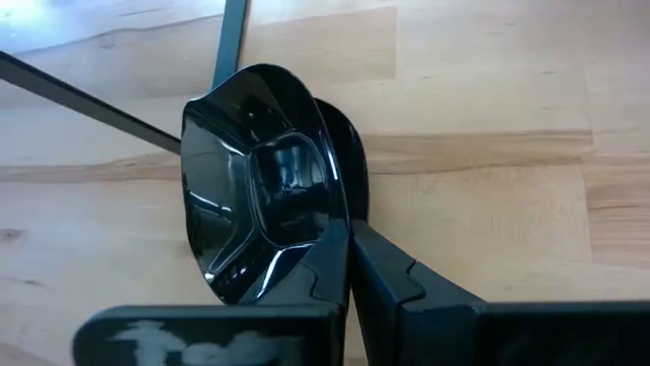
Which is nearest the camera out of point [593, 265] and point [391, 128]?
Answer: point [593, 265]
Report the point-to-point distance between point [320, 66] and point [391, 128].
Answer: I get 5.5 cm.
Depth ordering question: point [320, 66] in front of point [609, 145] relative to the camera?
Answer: Nope.
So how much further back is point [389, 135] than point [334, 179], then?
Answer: Around 4.0 cm deeper.
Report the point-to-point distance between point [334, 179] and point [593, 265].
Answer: About 10.7 cm apart.
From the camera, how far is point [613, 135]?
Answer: Roughly 13.6 cm from the viewpoint.
